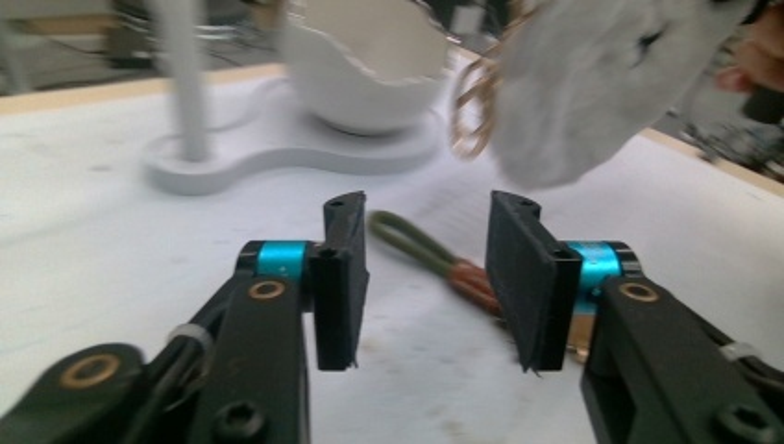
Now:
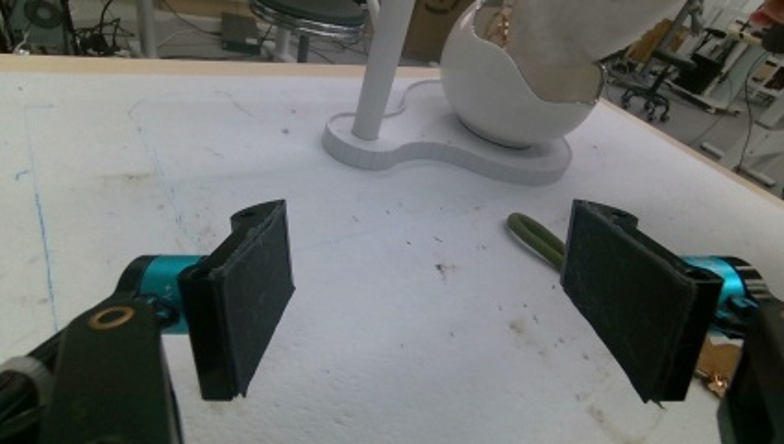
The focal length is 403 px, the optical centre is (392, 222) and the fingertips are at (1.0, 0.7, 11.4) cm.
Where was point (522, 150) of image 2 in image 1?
[386, 137]
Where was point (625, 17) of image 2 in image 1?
out of view
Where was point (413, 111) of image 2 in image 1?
[267, 116]
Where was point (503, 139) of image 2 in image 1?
[363, 129]
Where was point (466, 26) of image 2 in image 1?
[291, 16]
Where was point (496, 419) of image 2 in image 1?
out of view
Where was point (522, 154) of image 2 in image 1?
[386, 141]
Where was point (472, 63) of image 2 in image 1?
[307, 54]
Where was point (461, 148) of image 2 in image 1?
[313, 149]
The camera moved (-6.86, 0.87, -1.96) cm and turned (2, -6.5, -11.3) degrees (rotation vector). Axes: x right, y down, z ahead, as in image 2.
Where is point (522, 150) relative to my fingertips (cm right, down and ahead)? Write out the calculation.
In image 1: (386, 137)
Lens distortion: small
Corrected for the turn = (386, 137) rotated by (-2, 6.5, 11.3) degrees = (447, 156)
Disparity in x = 447 − 522 = -75 px
Pixels from centre = 447 − 392 = 55 px
Depth = (focal length × move right − pixels from centre × move ahead) / disparity = (403 × (-6.86) − 55 × (-1.96)) / (-75) = (-2764.58 − (-107.8)) / (-75) = -2656.78 / (-75) = 35.4 cm
Right of the camera = (x − centre x) × depth / focal length = (522 − 392) × 35.4 / 403 = 11.4 cm
Down from the camera = (y − centre y) × depth / focal length = (150 − 222) × 35.4 / 403 = -6.3 cm
From the fingertips = (right, down, depth) − fingertips = (11.4, -6.3, 35.4) − (1.0, 0.7, 11.4) = (10.4, -7.0, 24.0) cm
Would closing now pinch that exact spot? no
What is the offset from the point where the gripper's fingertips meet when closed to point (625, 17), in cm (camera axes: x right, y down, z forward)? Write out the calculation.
In image 1: out of view, so can't triangulate
Depth ≈ 27.3 cm
Right of the camera ≈ 16.0 cm
Down from the camera ≈ -14.0 cm
From the fingertips = (right, down, depth) − fingertips = (16.0, -14.0, 27.3) − (1.0, 0.7, 11.4) = (15.0, -14.7, 15.9) cm
Would closing now pinch that exact spot? no
